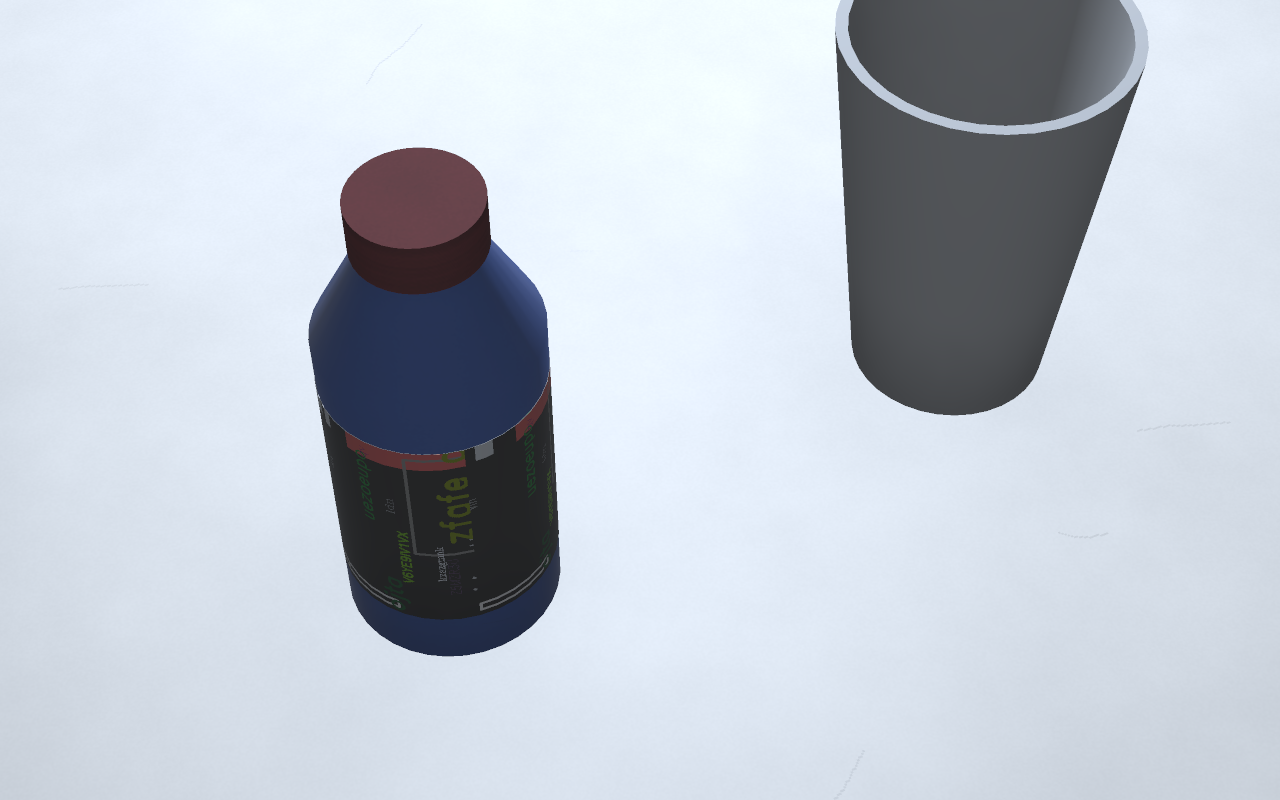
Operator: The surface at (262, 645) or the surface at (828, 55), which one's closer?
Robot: surface at (262, 645)
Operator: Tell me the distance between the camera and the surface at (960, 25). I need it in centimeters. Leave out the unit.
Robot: 55.4
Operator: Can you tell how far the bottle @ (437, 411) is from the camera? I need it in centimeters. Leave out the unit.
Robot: 46.5
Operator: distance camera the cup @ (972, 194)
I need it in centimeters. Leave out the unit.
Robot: 51.0
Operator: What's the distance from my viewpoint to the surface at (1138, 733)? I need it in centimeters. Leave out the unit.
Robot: 51.5
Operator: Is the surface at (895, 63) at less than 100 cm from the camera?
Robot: yep
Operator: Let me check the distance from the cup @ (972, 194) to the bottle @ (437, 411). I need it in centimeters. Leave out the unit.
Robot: 13.6
